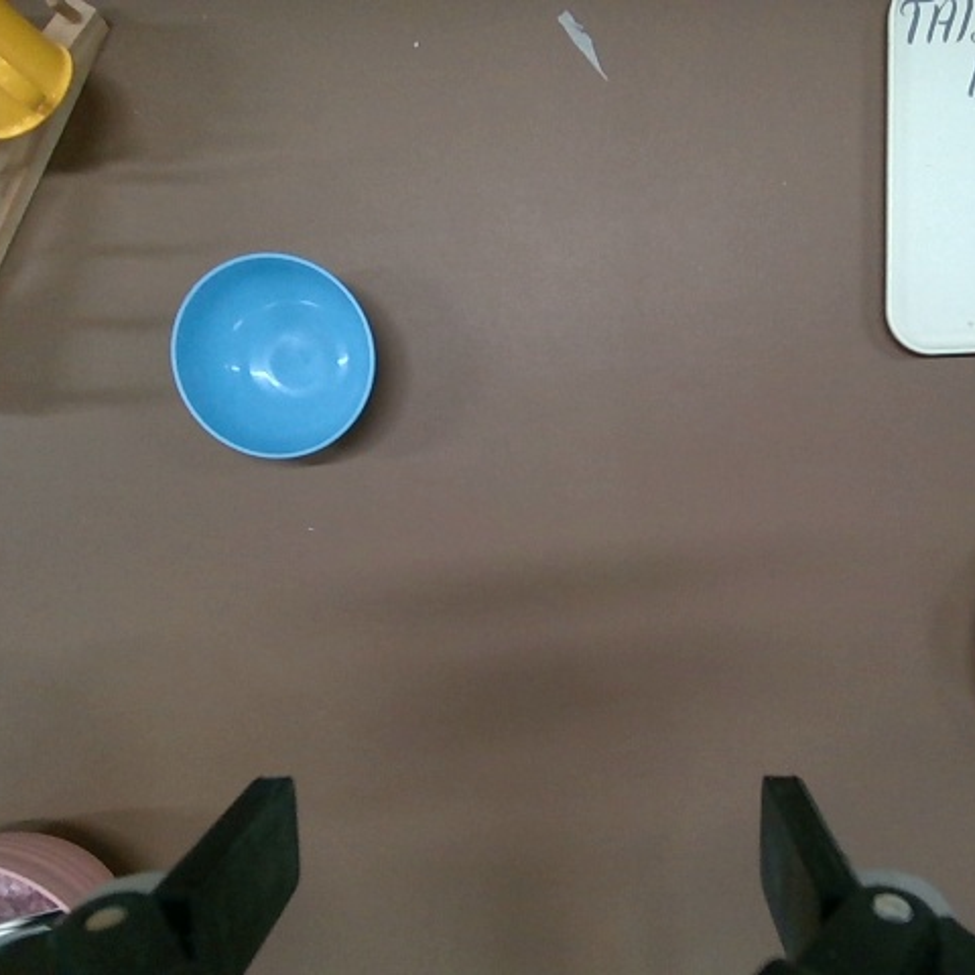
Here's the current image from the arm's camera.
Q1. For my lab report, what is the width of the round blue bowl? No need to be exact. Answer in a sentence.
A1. Measured across, the round blue bowl comes to 13 centimetres.

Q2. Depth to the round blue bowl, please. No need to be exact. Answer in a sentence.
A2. The round blue bowl is at a depth of 56 centimetres.

